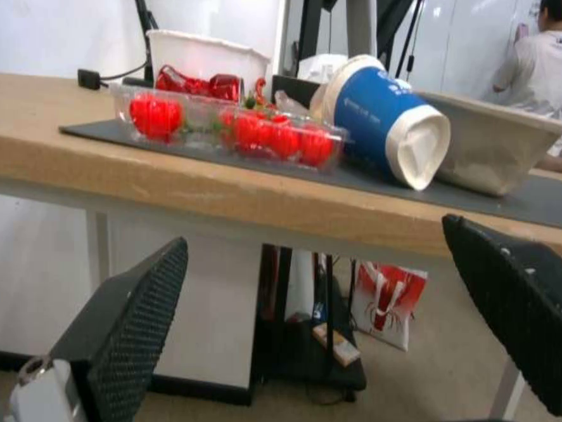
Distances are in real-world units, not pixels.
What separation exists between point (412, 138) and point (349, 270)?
169.2 cm

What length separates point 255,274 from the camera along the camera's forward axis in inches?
36.39

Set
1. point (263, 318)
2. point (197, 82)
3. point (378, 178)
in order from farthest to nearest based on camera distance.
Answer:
1. point (263, 318)
2. point (197, 82)
3. point (378, 178)

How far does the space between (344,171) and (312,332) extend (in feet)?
3.446

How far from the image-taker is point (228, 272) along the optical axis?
3.018 feet

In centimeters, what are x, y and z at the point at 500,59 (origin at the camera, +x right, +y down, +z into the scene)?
(173.8, -89.9, 237.9)

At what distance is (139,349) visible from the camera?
0.267 feet

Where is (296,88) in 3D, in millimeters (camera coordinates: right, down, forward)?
(36, -203, 688)

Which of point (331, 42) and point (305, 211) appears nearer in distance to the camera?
point (305, 211)

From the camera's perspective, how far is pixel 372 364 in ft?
4.191

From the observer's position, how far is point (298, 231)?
21.0 cm

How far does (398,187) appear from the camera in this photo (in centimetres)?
25.7

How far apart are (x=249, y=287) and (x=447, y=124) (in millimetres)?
751

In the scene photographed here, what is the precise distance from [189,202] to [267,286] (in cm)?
103.8

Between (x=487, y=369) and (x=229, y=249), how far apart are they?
4.166ft

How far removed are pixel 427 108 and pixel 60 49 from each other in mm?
914

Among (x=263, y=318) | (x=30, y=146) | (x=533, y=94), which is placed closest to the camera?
(x=30, y=146)

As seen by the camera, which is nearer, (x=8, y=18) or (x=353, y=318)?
(x=8, y=18)

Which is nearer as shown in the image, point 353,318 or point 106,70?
point 106,70

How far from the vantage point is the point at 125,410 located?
0.075 m

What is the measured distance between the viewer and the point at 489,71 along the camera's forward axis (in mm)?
2399

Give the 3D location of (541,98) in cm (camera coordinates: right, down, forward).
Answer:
(174.3, -56.8, 200.8)

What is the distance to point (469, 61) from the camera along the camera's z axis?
2391 millimetres
